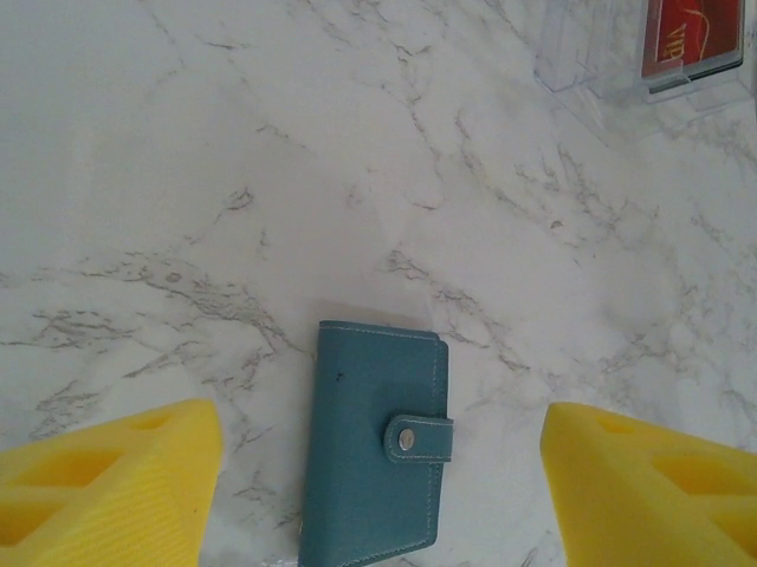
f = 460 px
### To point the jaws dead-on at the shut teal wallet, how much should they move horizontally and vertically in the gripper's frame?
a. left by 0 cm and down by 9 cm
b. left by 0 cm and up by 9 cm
a. left by 0 cm and down by 9 cm

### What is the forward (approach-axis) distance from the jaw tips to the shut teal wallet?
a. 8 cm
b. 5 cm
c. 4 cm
a. 8 cm

